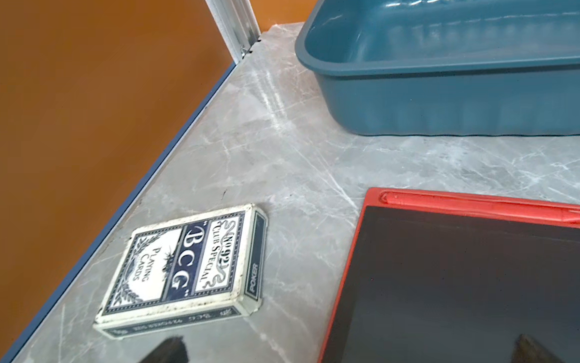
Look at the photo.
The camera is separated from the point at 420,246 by 18.9cm.
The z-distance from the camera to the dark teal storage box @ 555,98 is 17.1cm.
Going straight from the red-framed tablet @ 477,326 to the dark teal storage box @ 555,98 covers 13.1cm.
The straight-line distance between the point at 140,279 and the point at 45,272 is 14.8cm.
